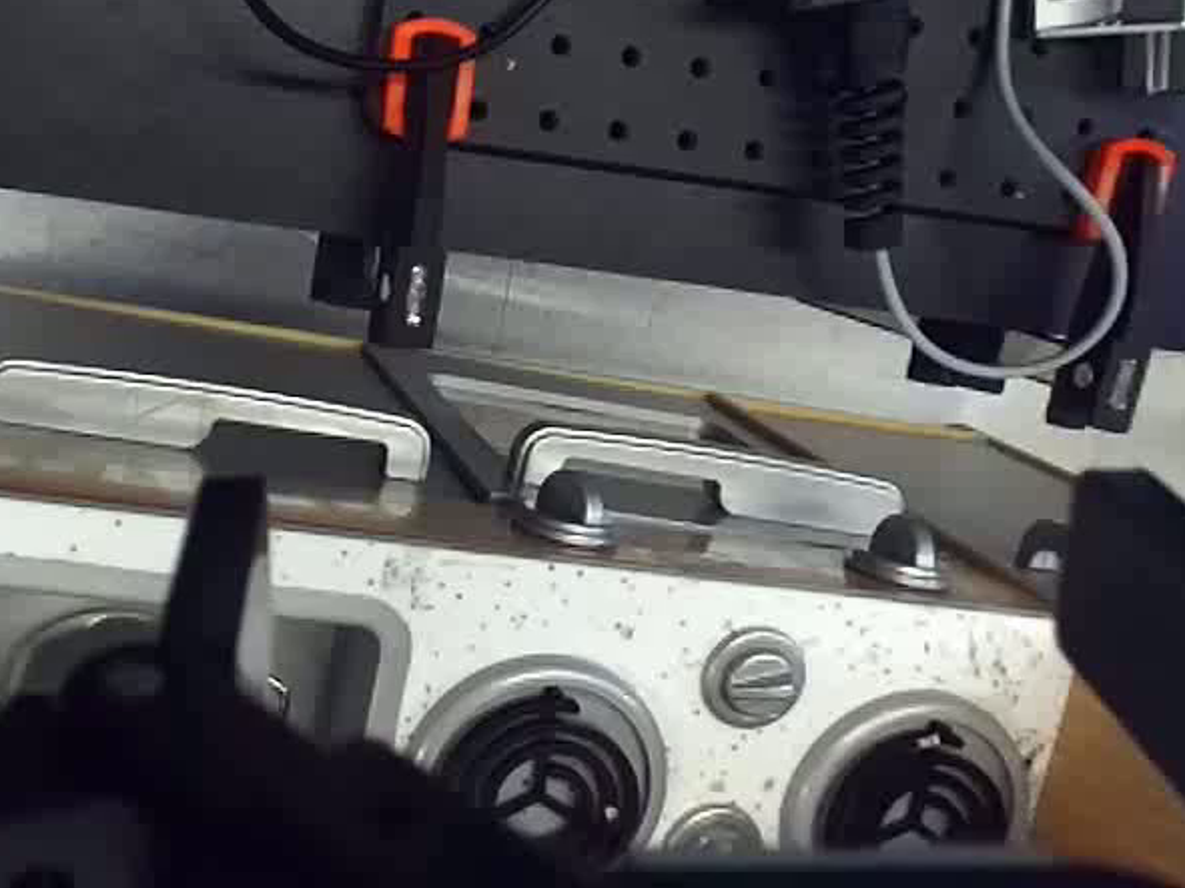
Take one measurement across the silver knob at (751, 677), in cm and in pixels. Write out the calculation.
Physical size ≈ 5.3 cm
Edges: (702, 677), (805, 677)
Size in the image = 805 - 702 = 103 px
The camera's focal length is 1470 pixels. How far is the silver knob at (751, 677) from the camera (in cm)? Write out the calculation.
Depth = focal length * physical size / size in the image = 1470 * 5.3 / 103 = 75.6 cm
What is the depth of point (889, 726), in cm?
75.4
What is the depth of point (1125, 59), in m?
0.615
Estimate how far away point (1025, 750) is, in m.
0.772
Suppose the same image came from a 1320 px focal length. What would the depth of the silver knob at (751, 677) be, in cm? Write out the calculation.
Depth = focal length * physical size / size in the image = 1320 * 5.3 / 103 = 67.9 cm
